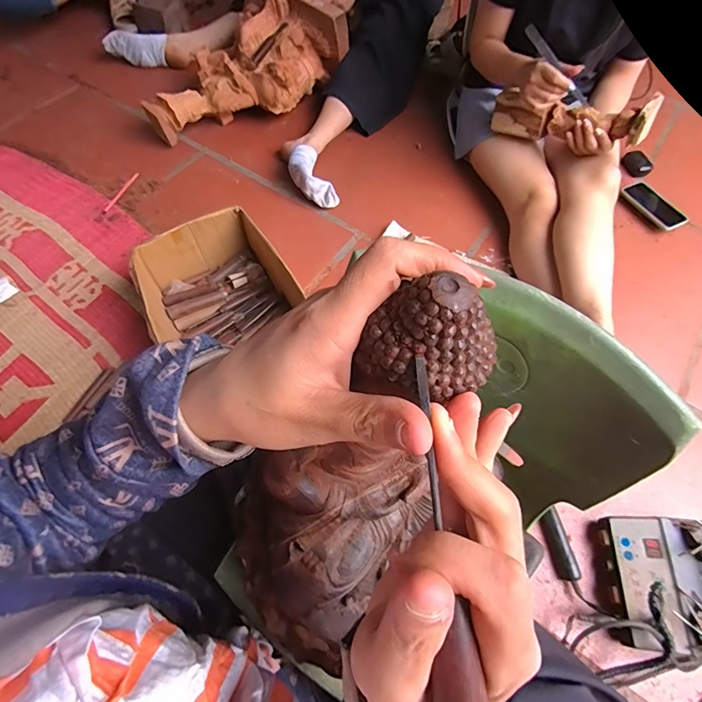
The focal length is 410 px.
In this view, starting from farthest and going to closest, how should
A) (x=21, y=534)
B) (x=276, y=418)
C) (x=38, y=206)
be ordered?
1. (x=38, y=206)
2. (x=21, y=534)
3. (x=276, y=418)

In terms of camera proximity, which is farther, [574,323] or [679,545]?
[679,545]

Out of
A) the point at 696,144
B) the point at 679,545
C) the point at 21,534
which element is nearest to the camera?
the point at 21,534

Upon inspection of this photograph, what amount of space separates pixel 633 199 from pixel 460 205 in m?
0.403

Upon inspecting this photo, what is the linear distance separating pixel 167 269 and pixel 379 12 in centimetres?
89.0

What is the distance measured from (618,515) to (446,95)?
109.2 centimetres

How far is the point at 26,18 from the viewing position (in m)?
1.208

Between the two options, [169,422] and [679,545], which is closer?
[169,422]

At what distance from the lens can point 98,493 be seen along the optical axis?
0.256 metres

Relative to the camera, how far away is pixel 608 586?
24.85 inches

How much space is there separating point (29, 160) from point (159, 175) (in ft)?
1.050

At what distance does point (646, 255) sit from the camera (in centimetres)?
94.2

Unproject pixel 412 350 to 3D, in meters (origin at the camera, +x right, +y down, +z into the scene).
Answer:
(0.023, 0.000, 0.153)

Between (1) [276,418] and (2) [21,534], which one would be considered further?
(2) [21,534]

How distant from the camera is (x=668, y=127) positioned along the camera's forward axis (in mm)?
1102

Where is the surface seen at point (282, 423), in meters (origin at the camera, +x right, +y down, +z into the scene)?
(-0.029, 0.031, 0.175)

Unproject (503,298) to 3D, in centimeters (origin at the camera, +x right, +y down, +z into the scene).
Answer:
(11.7, -4.0, 31.7)

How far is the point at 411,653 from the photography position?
13.4cm

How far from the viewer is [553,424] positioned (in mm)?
363

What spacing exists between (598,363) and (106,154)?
4.215 feet

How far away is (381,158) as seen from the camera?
3.638 ft

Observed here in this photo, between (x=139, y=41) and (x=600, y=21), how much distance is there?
46.55 inches

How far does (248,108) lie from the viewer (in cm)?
110.4
